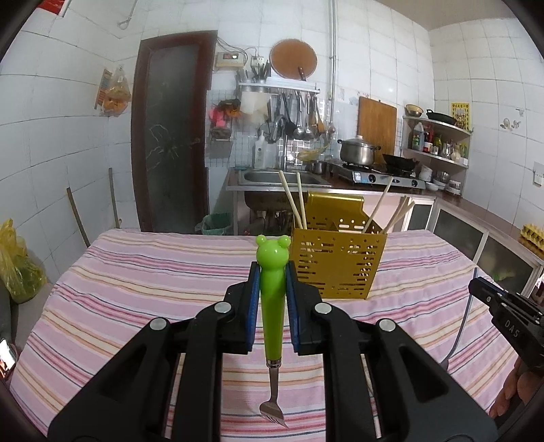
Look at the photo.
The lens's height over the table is 26cm.
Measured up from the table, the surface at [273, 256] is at 19cm.
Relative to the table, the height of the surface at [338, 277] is 4cm.
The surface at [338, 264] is 7cm above the table.
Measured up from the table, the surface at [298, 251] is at 8cm.
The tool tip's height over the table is 17cm.
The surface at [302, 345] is 19cm above the table.
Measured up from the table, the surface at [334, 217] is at 11cm.
